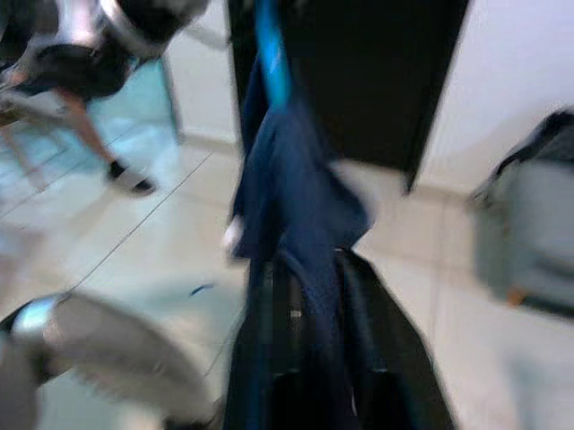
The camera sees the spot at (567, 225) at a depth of 0.885 m.
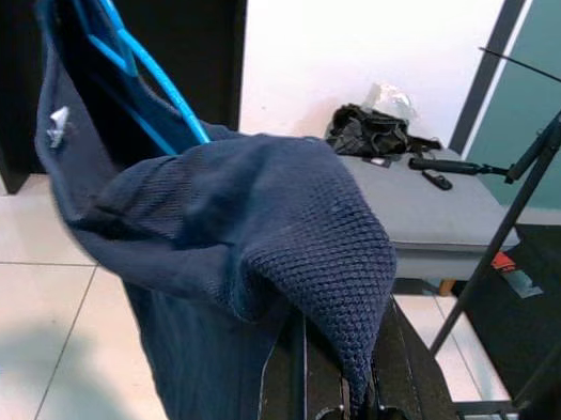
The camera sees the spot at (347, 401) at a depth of 0.067 m.
